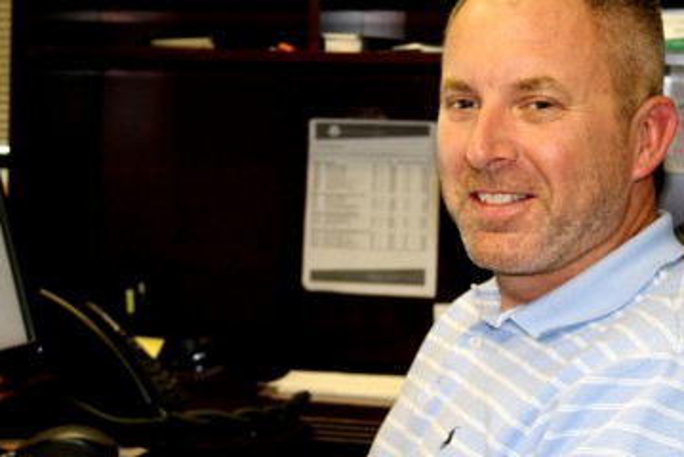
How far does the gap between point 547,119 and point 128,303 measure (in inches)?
55.8

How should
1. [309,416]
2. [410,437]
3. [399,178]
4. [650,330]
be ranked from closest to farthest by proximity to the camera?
[650,330] → [410,437] → [309,416] → [399,178]

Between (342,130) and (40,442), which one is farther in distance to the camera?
(342,130)

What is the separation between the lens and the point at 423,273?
2528 millimetres

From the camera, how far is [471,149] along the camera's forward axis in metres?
1.27

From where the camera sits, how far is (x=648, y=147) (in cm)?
129

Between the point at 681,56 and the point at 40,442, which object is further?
the point at 681,56

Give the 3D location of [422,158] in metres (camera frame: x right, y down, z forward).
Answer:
(0.16, -0.14, 2.52)

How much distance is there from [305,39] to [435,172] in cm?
37

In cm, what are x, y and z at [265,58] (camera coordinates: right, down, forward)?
(-14, -31, 227)

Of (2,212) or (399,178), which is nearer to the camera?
(2,212)

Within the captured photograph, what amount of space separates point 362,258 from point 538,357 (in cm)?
133

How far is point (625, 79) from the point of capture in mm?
1245

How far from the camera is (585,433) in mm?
1067

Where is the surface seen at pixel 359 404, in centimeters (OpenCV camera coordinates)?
(3, 31, 220)

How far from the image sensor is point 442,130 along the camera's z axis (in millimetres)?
1346

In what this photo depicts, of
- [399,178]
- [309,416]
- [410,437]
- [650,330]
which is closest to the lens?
[650,330]

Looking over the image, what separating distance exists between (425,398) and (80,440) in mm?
408

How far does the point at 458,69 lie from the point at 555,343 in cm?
29

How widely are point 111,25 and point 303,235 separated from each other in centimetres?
60

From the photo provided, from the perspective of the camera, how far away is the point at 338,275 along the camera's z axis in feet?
8.38

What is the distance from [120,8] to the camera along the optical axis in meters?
2.57

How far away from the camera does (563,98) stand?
123 centimetres
